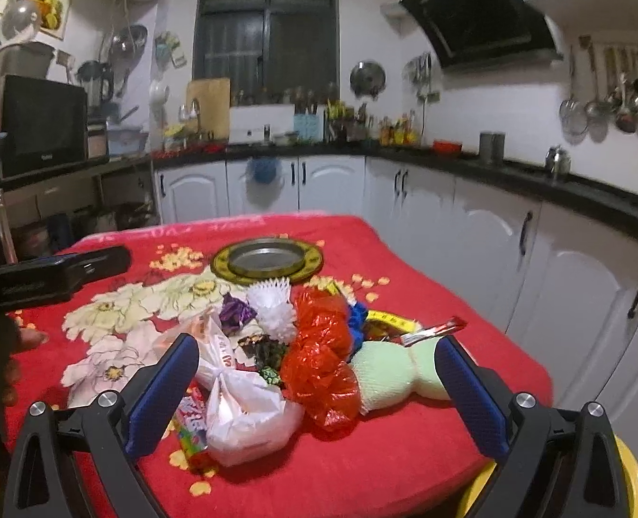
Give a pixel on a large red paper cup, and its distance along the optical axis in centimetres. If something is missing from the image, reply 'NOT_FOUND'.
NOT_FOUND

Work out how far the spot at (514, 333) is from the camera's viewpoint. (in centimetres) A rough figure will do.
73

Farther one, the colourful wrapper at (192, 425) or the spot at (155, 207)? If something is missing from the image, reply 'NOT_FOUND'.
spot at (155, 207)

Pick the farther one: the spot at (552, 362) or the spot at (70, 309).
spot at (552, 362)

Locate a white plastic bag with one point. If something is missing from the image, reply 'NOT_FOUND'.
(244, 401)

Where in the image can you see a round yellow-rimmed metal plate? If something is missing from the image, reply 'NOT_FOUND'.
(267, 259)

